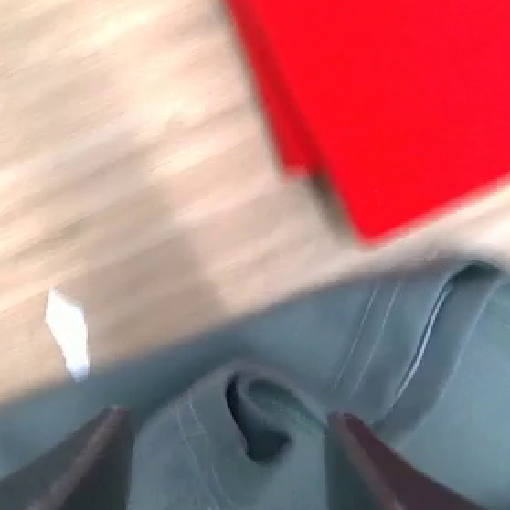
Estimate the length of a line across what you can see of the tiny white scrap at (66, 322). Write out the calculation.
Actual size ≈ 2.7 cm
Endpoints: (51, 290), (89, 369)
Apparent size = √((89 - 51)² + (369 - 290)²) = 88 px
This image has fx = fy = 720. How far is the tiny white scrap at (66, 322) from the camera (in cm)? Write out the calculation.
Distance from the camera = focal length × actual size / apparent size = 720 × 2.7 / 88 = 22.1 cm
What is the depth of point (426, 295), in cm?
22.3
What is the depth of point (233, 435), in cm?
21.7
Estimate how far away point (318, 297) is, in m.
0.22
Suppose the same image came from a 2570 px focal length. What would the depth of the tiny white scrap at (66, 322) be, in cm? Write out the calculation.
Distance from the camera = focal length × actual size / apparent size = 2570 × 2.7 / 88 = 78.9 cm
